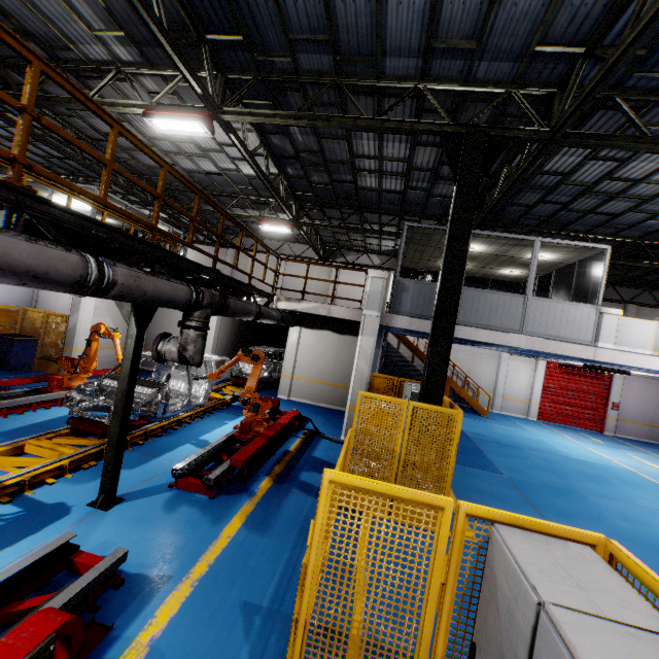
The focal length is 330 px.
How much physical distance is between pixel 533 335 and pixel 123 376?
10582 millimetres

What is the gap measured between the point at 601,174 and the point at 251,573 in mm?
12995

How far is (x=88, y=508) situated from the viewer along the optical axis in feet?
16.6

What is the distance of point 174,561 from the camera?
4.30 m

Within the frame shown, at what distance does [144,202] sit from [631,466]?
24.5m

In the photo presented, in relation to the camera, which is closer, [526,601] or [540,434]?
[526,601]

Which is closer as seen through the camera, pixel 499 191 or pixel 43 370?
pixel 499 191

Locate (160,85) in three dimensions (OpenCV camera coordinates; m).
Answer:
(-4.68, -6.73, 9.10)

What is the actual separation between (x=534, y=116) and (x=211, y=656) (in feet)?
33.2

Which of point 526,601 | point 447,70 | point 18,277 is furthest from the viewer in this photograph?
point 447,70

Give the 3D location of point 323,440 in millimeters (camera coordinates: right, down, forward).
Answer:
(-173, 3380, 10062)

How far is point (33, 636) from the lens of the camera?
8.30 ft

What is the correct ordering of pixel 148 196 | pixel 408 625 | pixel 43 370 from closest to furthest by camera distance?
pixel 408 625 → pixel 43 370 → pixel 148 196

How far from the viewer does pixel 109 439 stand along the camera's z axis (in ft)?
17.0

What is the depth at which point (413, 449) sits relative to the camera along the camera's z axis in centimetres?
630

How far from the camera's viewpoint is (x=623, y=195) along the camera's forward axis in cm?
1047

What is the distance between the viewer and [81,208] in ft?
52.4

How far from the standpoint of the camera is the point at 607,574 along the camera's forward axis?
1.90 metres

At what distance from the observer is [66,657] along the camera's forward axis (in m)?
2.79

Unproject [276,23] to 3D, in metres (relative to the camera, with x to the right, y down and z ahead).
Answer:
(-1.06, -6.11, 6.57)

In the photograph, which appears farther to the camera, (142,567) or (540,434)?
(540,434)

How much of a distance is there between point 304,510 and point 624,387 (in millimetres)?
23075

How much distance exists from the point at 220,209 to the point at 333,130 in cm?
492
